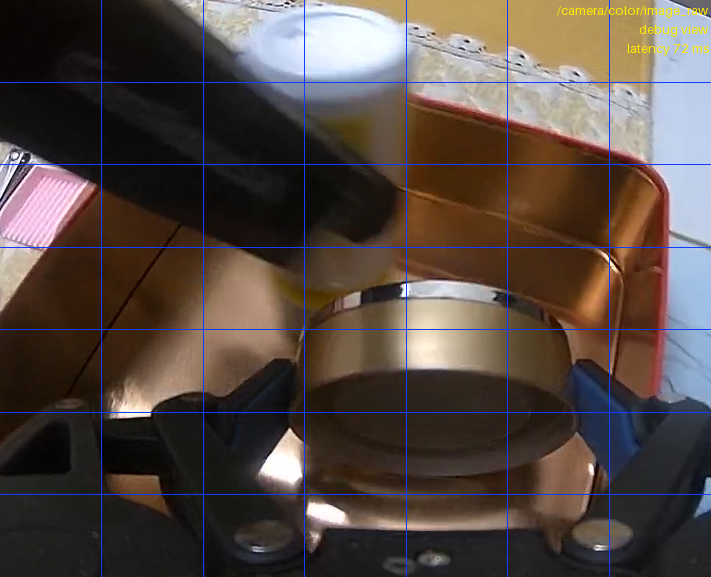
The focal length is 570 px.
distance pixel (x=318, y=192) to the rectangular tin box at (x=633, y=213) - 157 mm
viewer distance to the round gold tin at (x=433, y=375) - 113 mm
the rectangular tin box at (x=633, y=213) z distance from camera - 192 mm
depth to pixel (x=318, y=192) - 78 mm
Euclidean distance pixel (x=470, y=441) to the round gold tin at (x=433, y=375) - 32 mm
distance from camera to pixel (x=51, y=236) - 249 mm
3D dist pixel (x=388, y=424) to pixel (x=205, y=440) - 58 mm
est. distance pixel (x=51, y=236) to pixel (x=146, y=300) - 75 mm
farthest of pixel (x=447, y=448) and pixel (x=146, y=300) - pixel (x=146, y=300)
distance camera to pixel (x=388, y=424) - 132 mm
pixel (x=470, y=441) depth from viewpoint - 134 mm
